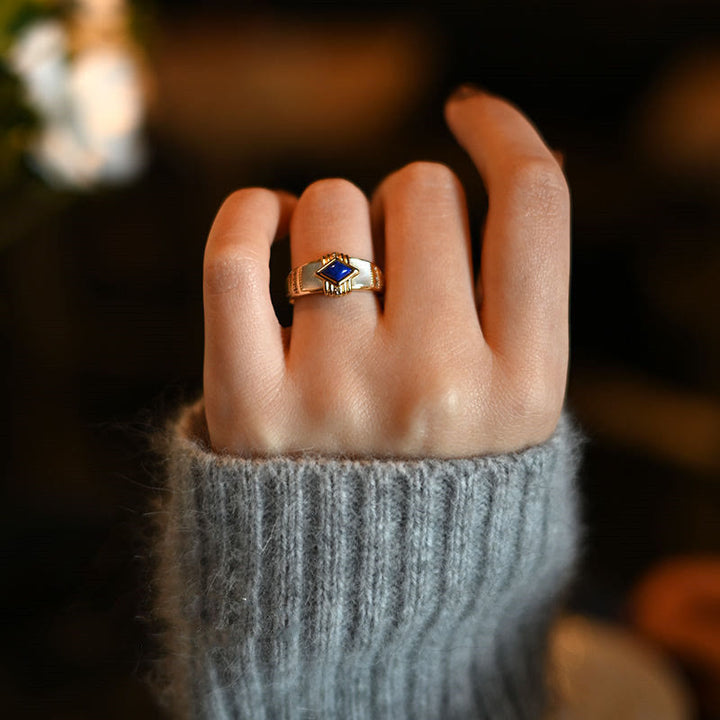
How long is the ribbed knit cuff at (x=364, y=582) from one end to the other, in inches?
3.4 in or so.
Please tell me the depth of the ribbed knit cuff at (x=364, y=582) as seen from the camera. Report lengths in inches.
Depth: 8.7 in.
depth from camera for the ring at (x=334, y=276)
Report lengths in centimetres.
About 22.3 cm.
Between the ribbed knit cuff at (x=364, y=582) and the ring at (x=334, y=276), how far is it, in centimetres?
~6.4 cm
